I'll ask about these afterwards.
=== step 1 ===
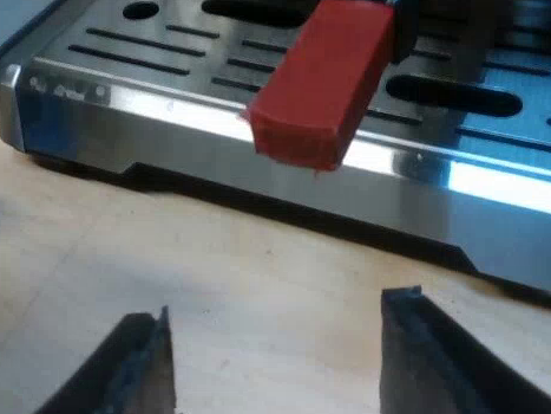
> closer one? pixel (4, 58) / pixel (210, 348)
Looks like pixel (210, 348).
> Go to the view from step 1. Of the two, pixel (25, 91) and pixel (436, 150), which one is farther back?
I'd go with pixel (25, 91).
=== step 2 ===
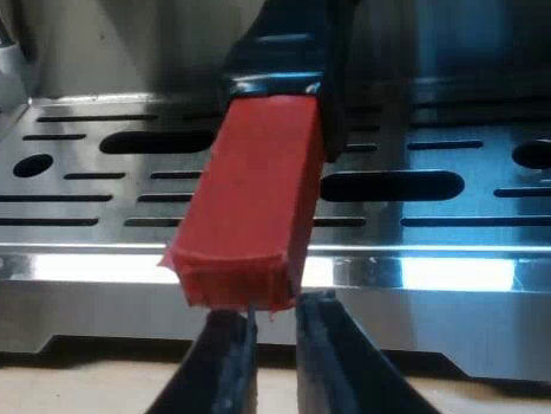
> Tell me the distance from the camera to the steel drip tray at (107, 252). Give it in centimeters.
Somewhere near 27.8 centimetres.
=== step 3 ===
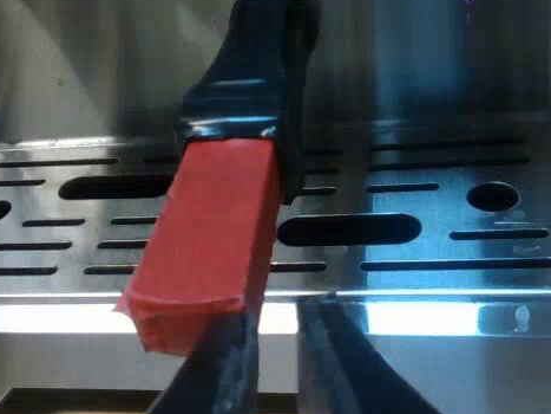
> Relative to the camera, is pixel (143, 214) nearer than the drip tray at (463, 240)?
Nope.
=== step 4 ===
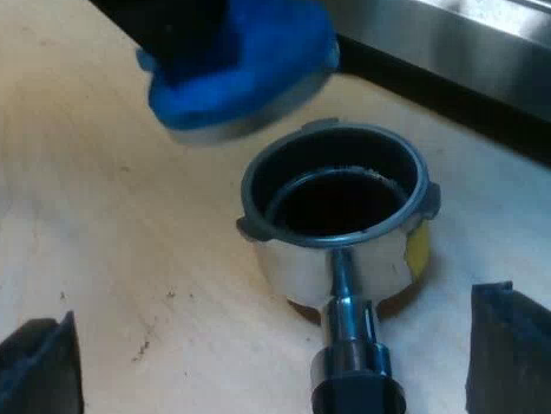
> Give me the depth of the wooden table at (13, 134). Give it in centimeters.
Estimated at 32.8 centimetres.
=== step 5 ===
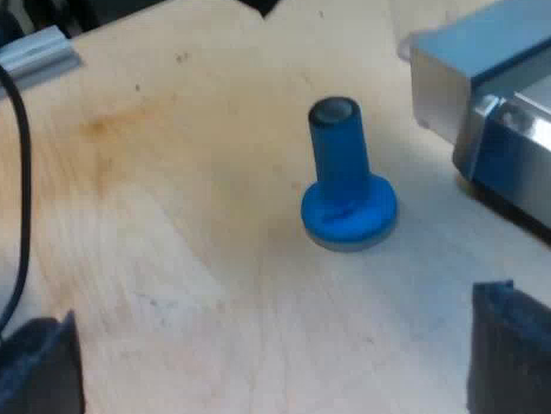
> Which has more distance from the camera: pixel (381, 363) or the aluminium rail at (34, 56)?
The farther one is the aluminium rail at (34, 56).
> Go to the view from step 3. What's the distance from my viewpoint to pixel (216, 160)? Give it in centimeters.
Looks like 15.4 centimetres.
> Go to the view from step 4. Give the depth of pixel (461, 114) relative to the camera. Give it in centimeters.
Close to 30.2 centimetres.
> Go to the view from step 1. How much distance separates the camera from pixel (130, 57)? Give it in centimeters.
Its depth is about 34.0 centimetres.
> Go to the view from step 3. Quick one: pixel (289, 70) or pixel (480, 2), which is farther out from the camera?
I'd go with pixel (480, 2).
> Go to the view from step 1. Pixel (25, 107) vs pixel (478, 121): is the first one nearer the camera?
Nope.
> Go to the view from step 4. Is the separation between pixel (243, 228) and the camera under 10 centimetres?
Nope.
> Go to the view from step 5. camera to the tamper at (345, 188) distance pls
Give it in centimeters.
The camera is 35.6 centimetres from the tamper at (345, 188).
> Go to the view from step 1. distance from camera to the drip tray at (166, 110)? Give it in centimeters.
It's roughly 31.7 centimetres from the lens.
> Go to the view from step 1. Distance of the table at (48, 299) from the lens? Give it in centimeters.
Somewhere near 31.6 centimetres.
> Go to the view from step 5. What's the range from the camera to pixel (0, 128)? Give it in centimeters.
About 51.5 centimetres.
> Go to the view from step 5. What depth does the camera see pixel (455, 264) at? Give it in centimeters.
34.9 centimetres or so.
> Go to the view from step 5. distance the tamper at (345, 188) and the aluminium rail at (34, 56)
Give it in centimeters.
Approximately 29.1 centimetres.
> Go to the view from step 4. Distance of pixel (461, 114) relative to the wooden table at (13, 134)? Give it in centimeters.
Around 19.9 centimetres, point to point.
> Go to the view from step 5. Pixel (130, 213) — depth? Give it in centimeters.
It's 41.9 centimetres away.
